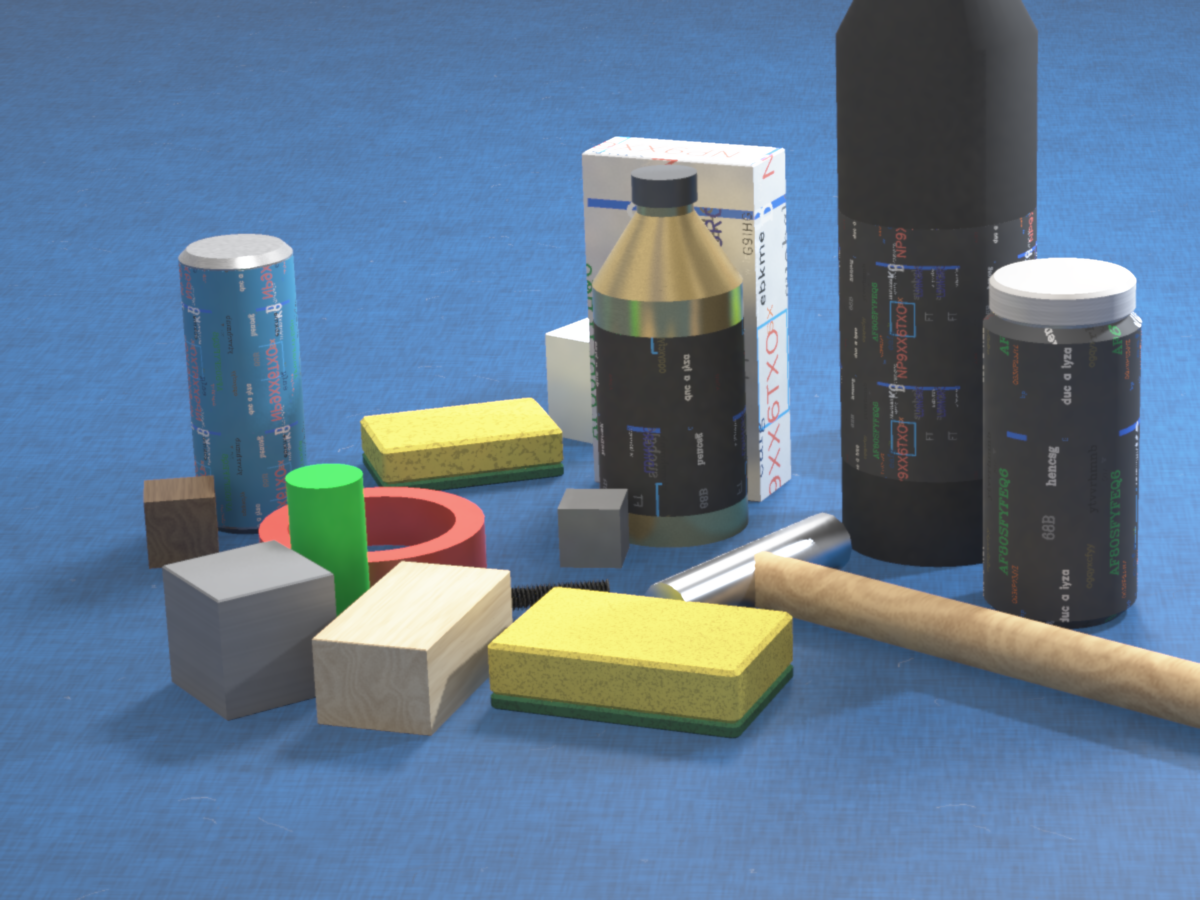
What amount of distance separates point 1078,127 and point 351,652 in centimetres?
113.9

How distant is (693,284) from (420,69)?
1167mm

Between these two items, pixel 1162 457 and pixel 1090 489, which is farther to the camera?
pixel 1162 457

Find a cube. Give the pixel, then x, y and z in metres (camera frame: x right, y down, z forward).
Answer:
[593, 528], at (-0.003, 0.035, 1.434)

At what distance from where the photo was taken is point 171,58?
264.2 cm

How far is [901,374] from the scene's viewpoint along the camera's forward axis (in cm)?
140.1

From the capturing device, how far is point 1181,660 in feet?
4.076

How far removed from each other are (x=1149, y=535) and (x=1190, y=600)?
3.31 inches

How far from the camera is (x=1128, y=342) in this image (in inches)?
51.69

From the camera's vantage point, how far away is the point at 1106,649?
125.8 centimetres

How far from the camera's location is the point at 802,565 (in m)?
1.360

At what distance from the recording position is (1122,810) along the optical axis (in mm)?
1173

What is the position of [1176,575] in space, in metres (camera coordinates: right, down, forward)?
(0.253, 0.055, 1.404)

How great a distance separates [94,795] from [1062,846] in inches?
14.45

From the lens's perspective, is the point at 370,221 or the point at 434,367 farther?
the point at 370,221

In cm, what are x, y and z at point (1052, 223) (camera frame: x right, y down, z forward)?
(28.5, -14.2, 200.8)

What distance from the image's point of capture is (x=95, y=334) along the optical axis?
184.3 cm
